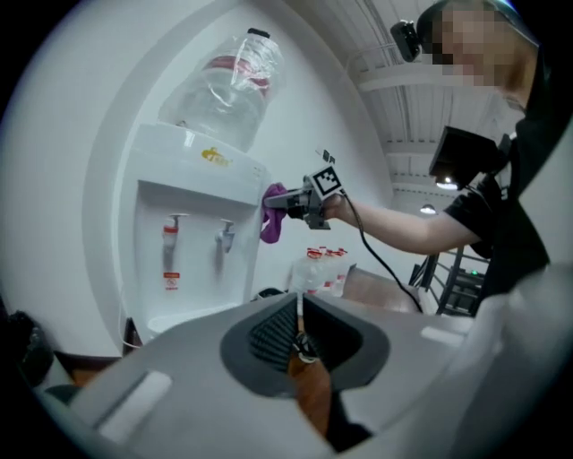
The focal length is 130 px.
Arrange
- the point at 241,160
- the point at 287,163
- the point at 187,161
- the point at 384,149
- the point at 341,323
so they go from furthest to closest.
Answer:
the point at 384,149 > the point at 287,163 > the point at 241,160 > the point at 187,161 > the point at 341,323

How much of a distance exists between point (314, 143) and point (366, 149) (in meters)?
1.377

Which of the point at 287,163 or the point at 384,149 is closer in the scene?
the point at 287,163

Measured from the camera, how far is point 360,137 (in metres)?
1.645

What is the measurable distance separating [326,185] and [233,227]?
9.24 inches

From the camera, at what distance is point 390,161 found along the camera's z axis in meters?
2.956

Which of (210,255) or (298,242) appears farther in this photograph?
(298,242)

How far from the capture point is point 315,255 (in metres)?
0.994

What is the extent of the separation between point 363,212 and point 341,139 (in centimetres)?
145.2

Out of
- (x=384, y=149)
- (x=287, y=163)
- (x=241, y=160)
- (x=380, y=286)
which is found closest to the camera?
(x=241, y=160)

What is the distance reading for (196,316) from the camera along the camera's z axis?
0.244 meters

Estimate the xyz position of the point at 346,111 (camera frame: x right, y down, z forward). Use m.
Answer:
(0.699, -1.468, 1.315)

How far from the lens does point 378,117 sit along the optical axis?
1851mm

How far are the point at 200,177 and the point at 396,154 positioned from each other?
370.0cm

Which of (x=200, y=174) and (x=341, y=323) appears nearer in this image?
(x=341, y=323)

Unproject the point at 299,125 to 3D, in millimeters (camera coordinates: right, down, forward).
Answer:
(65, -817, 916)

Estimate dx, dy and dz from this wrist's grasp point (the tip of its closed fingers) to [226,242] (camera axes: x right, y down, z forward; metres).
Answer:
(-0.152, -0.022, 0.170)

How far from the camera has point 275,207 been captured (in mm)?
333

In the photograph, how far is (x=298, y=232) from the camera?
1.096m

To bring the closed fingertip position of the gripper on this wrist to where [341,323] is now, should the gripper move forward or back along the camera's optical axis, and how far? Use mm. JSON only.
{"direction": "back", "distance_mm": 47}

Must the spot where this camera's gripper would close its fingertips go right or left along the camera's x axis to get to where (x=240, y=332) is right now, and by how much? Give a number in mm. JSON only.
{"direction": "left", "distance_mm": 33}

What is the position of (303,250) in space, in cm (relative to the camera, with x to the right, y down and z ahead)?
(10.3, 19.6, 116.7)

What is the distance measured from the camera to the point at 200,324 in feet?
0.182

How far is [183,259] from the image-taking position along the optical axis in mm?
236

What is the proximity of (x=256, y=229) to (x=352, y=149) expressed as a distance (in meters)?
1.803

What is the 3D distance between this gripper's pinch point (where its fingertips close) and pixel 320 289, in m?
0.999

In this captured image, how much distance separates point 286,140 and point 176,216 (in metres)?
0.907
